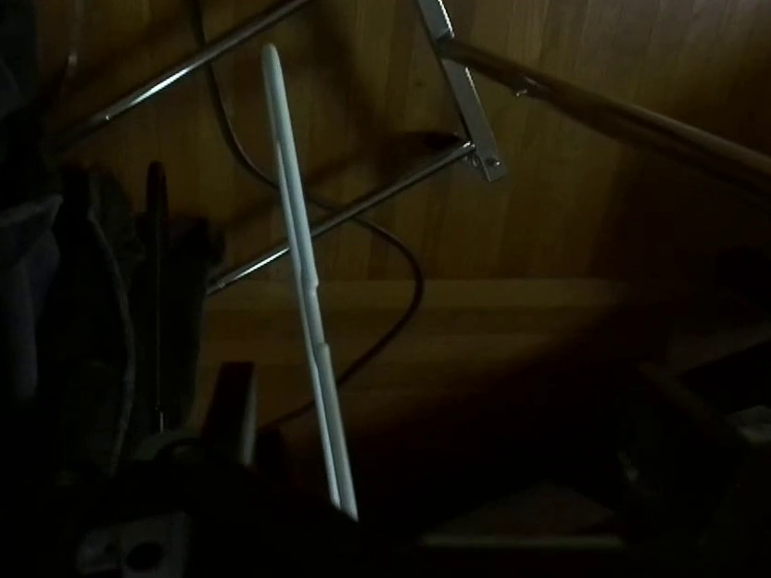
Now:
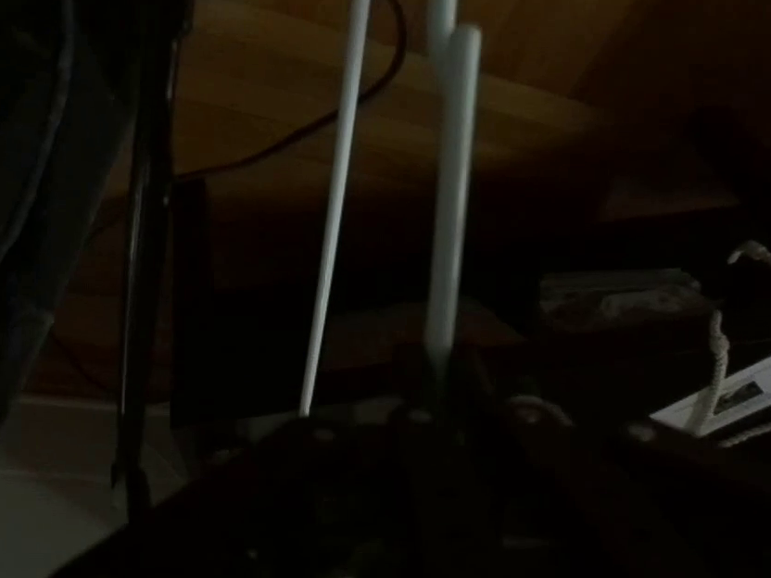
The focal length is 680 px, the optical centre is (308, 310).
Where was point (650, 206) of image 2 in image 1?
[718, 350]
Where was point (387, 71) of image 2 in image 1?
[412, 301]
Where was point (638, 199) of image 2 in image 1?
[702, 347]
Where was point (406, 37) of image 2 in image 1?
[420, 270]
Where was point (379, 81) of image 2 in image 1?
[407, 310]
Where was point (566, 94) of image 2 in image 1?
[585, 275]
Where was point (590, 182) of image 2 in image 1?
[645, 343]
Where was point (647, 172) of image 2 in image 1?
[699, 320]
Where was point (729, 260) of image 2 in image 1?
out of view
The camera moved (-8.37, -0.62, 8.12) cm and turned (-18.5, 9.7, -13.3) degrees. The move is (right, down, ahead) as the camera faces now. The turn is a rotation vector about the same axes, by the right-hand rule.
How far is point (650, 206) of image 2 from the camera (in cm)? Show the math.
Same point in image 1: (718, 350)
Lens distortion: small
Without the rotation = (718, 350) rotated by (18.5, -9.7, 13.3) degrees = (585, 209)
Parallax in x = 585 - 650 = -65 px
Pixels from centre = 585 - 308 = 277 px
Depth = (focal length * move right - pixels from centre * move ahead) / parallax = (680 * (-8.37) - 277 * 8.12) / (-65) = (-5691.6 - 2249.24) / (-65) = -7940.84 / (-65) = 122.2 cm
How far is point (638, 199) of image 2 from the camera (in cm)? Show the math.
Same point in image 1: (702, 347)
Lens distortion: small
Without the rotation = (702, 347) rotated by (18.5, -9.7, 13.3) degrees = (572, 203)
Parallax in x = 572 - 638 = -66 px
Pixels from centre = 572 - 308 = 264 px
Depth = (focal length * move right - pixels from centre * move ahead) / parallax = (680 * (-8.37) - 264 * 8.12) / (-66) = (-5691.6 - 2143.68) / (-66) = -7835.28 / (-66) = 118.7 cm
